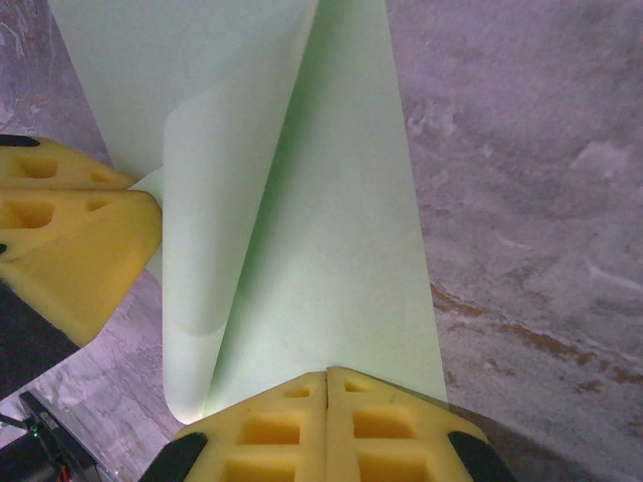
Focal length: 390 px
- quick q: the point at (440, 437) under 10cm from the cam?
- Yes.
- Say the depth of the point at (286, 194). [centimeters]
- Approximately 8.0cm.
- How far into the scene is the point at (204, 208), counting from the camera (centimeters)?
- Approximately 8.1cm.
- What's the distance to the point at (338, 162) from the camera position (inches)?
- Approximately 2.8in.
